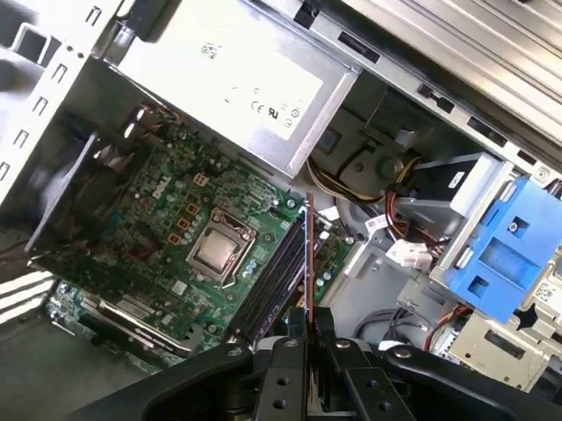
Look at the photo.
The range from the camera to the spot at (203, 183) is 0.35 metres.
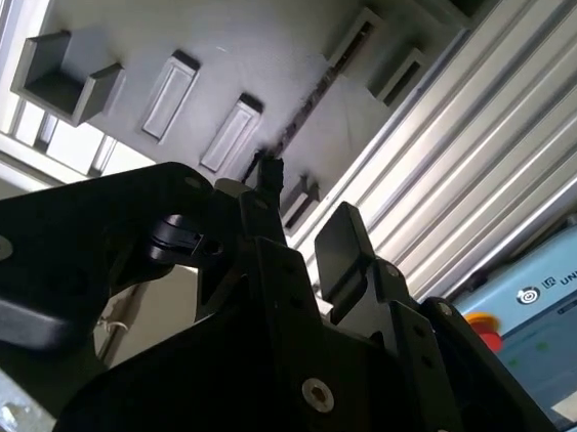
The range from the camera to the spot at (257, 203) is 0.12 metres.
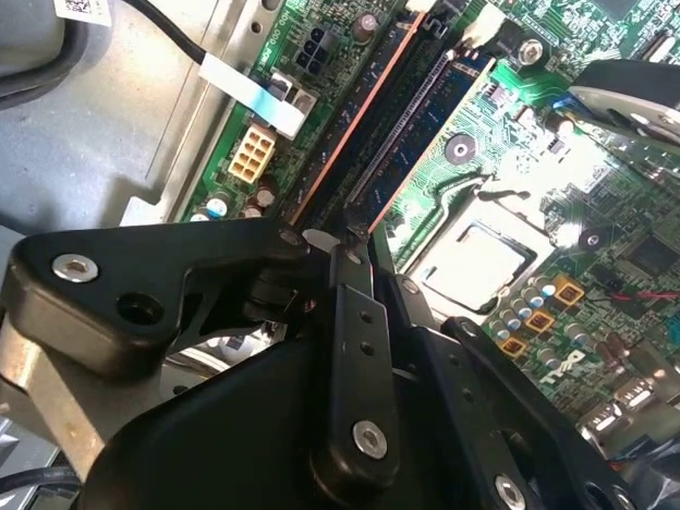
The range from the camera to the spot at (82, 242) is 0.08 metres.
